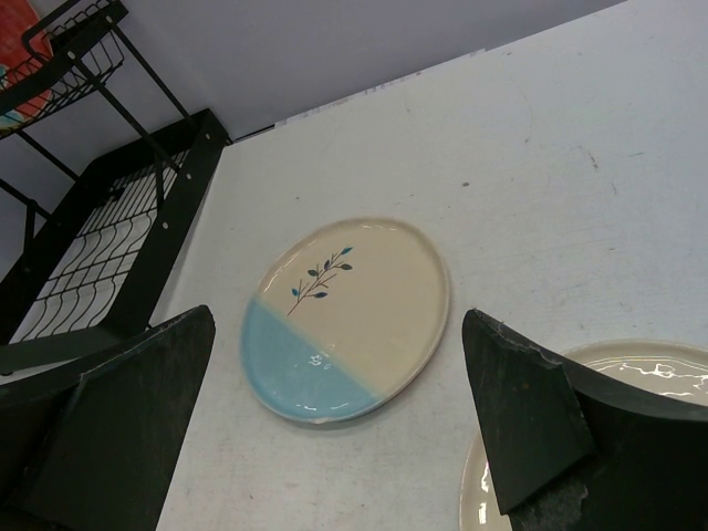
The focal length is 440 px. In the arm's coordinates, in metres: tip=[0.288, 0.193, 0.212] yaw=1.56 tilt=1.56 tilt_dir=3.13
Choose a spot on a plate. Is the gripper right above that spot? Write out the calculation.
Plate: at (345, 320)
Where the gripper would land: (472, 460)
Gap right in the image: about -0.090 m
Gap up in the image: about 0.129 m
Image right, in the arm's axes = (cos(yaw), sin(yaw)) = (cos(1.56), sin(1.56)) = (0.011, 1.000)
Image up, in the arm's axes = (-sin(yaw), cos(yaw)) = (-1.000, 0.011)
Move = gap right * image right + gap up * image up = -0.090 * (0.011, 1.000) + 0.129 * (-1.000, 0.011) = (-0.130, -0.089) m
Target = tip + move = (0.288, 0.193) + (-0.130, -0.089) = (0.158, 0.104) m
Distance to move = sqrt((-0.130)^2 + (-0.089)^2) = 0.158 m
Lined up (within 0.02 m)? 0.158 >= 0.02, so no
